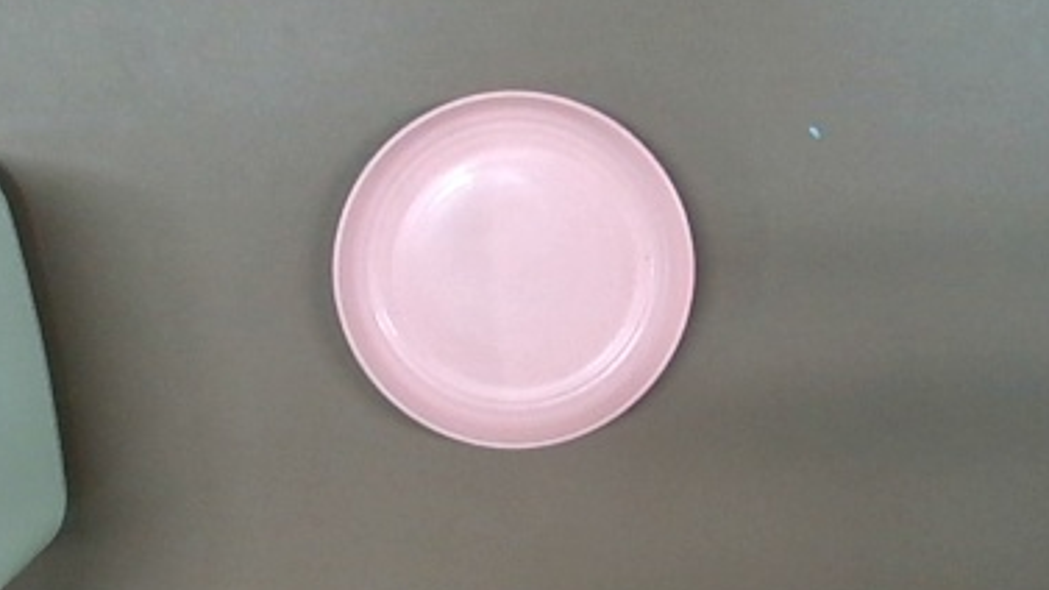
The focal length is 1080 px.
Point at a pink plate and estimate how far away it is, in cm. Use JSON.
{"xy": [513, 240], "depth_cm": 61.4}
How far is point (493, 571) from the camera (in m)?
0.656
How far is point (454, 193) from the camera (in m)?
0.611
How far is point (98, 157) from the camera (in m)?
0.618
